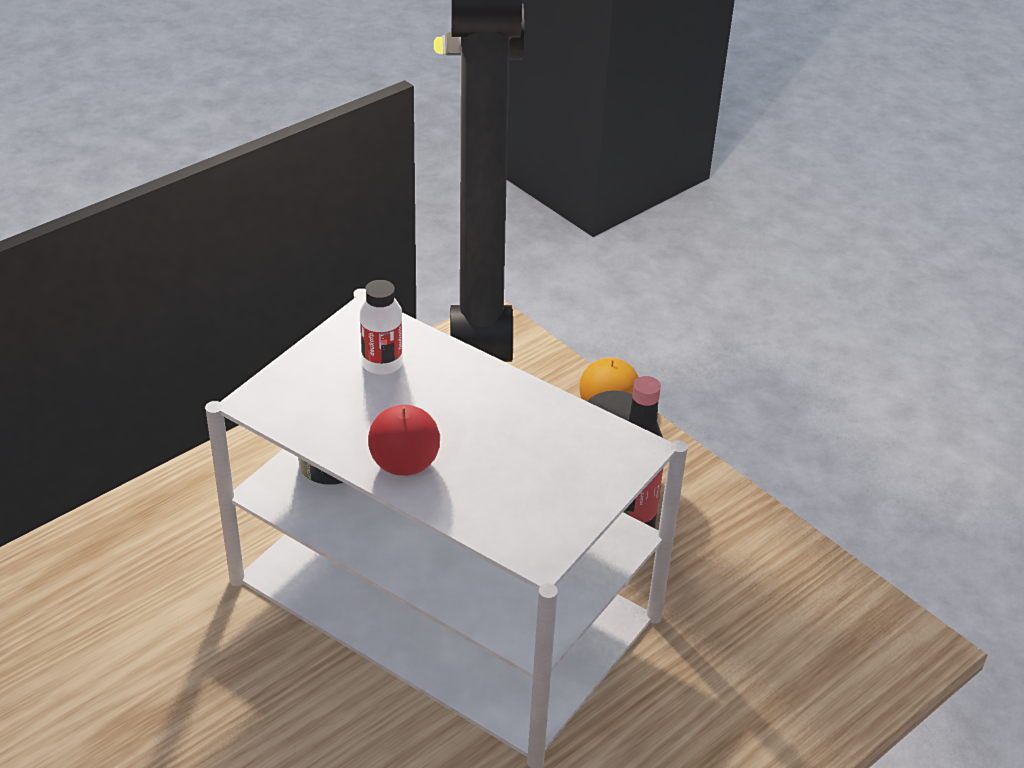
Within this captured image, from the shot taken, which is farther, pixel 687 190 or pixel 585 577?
pixel 687 190

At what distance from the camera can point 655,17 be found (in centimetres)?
303.1

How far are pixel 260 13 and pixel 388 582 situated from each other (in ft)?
9.22

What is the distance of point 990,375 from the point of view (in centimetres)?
298.5

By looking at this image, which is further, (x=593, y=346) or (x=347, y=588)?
(x=593, y=346)

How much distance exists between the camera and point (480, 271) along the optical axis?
1.73 meters

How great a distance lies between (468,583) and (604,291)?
1675 millimetres

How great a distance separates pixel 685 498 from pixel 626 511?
0.13m

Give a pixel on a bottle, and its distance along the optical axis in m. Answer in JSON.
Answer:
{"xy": [381, 329], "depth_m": 1.543}

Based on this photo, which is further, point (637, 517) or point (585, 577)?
point (637, 517)

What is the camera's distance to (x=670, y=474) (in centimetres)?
153.3

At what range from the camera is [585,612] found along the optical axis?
1518 mm

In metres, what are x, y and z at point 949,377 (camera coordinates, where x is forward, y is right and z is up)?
(2.976, 0.872, 0.013)

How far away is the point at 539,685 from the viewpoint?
4.741ft

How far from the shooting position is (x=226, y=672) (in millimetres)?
1616

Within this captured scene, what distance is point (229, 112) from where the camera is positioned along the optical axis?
363.6 centimetres

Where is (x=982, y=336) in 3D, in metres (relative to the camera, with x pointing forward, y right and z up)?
(3.078, 0.970, 0.098)

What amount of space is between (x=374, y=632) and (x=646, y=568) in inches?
12.96
